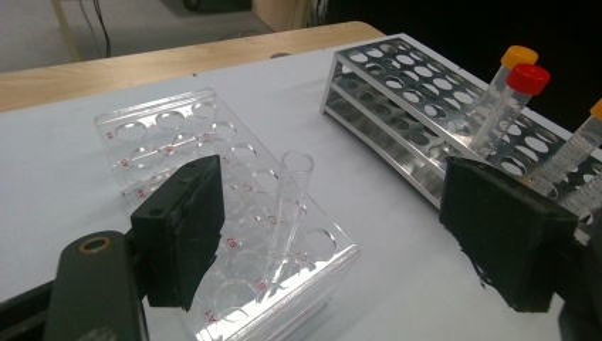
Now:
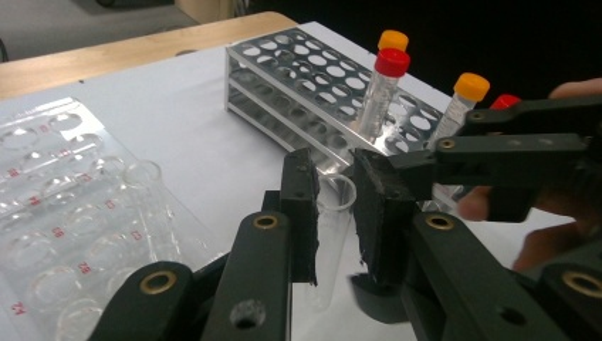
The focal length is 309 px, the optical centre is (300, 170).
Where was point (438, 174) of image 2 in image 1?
moved
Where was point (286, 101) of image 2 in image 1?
[387, 109]
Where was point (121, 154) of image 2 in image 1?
[252, 142]
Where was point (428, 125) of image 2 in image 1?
[545, 148]
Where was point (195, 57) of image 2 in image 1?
[289, 60]
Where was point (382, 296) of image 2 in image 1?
moved
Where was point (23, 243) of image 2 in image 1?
hidden
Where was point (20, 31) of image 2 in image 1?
[121, 30]
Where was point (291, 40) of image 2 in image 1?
[395, 50]
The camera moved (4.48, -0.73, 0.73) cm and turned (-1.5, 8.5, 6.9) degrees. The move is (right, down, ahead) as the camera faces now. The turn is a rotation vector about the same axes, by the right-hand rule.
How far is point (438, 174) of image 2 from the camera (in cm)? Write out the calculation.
Match in image 1: it moved, so can't triangulate
Depth by eye ≈ 12.8 cm
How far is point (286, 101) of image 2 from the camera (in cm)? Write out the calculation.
Match in image 1: (387, 109)
Lens distortion: small
Without the rotation = (387, 109) rotated by (1.5, -8.5, -6.9) degrees = (331, 95)
Disparity in x = 331 − 286 = 45 px
Pixels from centre = 331 − 300 = 31 px
Depth = (focal length × move right − pixels from centre × move ahead) ÷ disparity = (309 × 4.48 − 31 × 0.73) ÷ 45 = (1384.32 − 22.63) ÷ 45 = 1361.69 ÷ 45 = 30.3 cm
